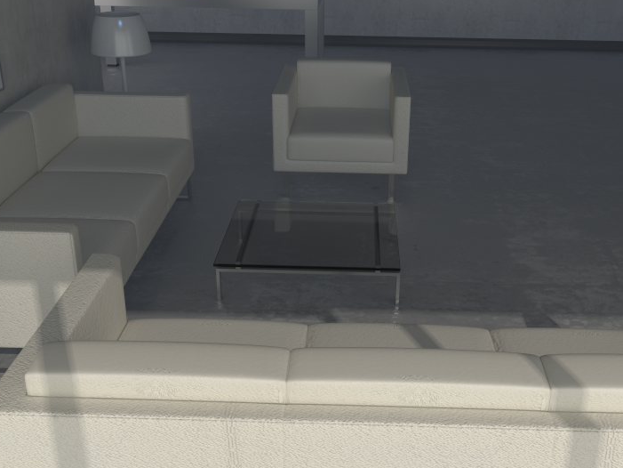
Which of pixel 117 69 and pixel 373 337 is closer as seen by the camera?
pixel 373 337

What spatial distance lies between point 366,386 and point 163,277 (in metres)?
2.05

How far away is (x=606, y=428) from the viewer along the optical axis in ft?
5.34

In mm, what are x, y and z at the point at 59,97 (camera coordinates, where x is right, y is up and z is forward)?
(-1260, 684, 4005)

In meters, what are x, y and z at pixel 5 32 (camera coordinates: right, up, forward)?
(-1.50, 0.99, 3.92)

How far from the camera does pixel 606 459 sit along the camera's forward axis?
1650 millimetres

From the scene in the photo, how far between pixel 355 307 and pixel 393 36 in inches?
234

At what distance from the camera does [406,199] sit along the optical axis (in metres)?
4.46

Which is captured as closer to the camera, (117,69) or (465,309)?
(465,309)

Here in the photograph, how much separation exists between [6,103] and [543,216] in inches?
111

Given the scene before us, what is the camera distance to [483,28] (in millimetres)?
8580

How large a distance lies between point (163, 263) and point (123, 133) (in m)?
0.96

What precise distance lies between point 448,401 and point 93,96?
3113 mm

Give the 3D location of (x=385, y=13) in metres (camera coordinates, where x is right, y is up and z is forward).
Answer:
(0.81, 2.40, 8.59)

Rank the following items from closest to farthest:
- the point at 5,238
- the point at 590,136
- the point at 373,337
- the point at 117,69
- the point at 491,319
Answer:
the point at 373,337, the point at 5,238, the point at 491,319, the point at 590,136, the point at 117,69

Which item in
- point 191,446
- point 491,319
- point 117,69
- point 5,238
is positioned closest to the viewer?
point 191,446

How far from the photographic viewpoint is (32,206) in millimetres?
3338

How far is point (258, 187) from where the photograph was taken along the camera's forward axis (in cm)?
463

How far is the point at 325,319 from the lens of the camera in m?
3.22

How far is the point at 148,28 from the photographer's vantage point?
28.9ft

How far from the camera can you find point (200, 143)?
17.7ft

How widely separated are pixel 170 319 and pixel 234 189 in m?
2.18

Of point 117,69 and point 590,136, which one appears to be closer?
point 590,136
